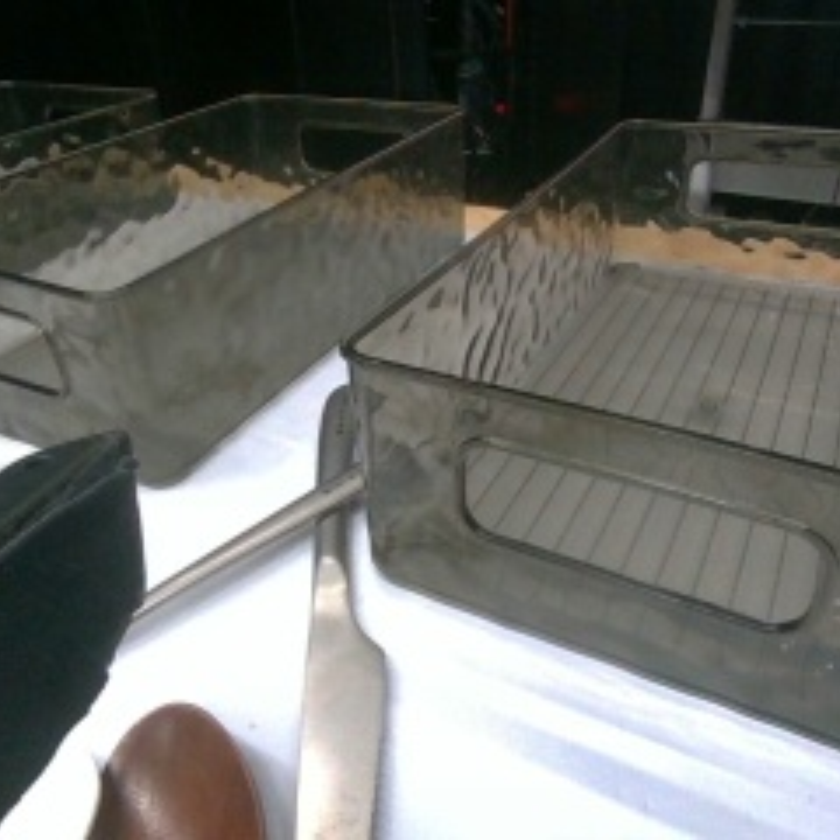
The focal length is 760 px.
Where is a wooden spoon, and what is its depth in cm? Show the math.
Pixel: (180, 796)
Endpoints: (103, 771), (246, 771)
Size in the image = 246 - 103 = 143 px
Physical size ≈ 3.1 cm
Distance = focal length · physical size / size in the image = 760 · 3.1 / 143 = 16.5 cm
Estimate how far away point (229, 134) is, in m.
0.463
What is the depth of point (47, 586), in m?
0.070
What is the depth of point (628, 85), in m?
1.650
